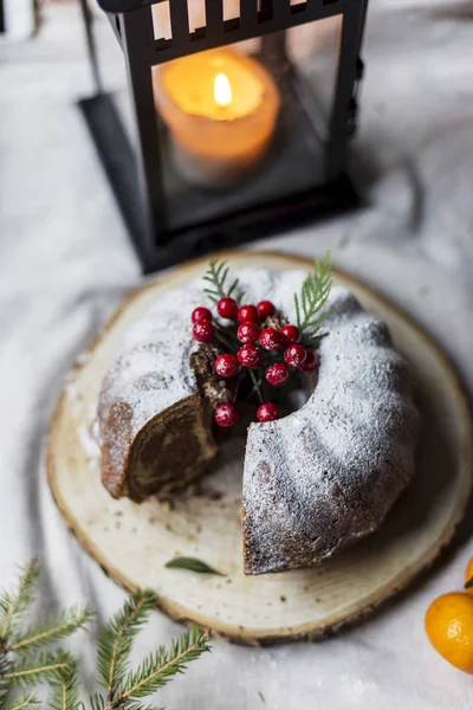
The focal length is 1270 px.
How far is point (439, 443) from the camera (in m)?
0.886
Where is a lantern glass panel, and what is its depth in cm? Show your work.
Position in the image: (244, 116)
Edges: (166, 230), (331, 17)
Size in the image = √((331 - 166)² + (230 - 17)²) = 269 px
Physical size ≈ 19.2 cm
Distance from the camera = focal length · physical size / size in the image = 1270 · 19.2 / 269 = 90.6 cm
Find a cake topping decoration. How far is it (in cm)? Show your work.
Position in the image: (257, 342)
Edges: (209, 402), (329, 252)
Size in the image = √((329 - 209)² + (402 - 252)²) = 192 px
Physical size ≈ 12.4 cm
Distance from the camera = focal length · physical size / size in the image = 1270 · 12.4 / 192 = 82.0 cm
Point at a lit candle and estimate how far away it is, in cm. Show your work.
Position in the image: (218, 109)
Edges: (177, 59), (259, 159)
Size in the image = √((259 - 177)² + (159 - 59)²) = 129 px
Physical size ≈ 9.0 cm
Distance from the camera = focal length · physical size / size in the image = 1270 · 9.0 / 129 = 88.6 cm
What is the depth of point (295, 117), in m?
0.917
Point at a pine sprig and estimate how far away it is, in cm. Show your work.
Position in the image: (122, 638)
Edges: (102, 684), (144, 591)
Size in the image = √((144 - 102)² + (684 - 591)²) = 102 px
Physical size ≈ 6.8 cm
Distance from the camera = focal length · physical size / size in the image = 1270 · 6.8 / 102 = 84.7 cm
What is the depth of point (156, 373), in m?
0.818
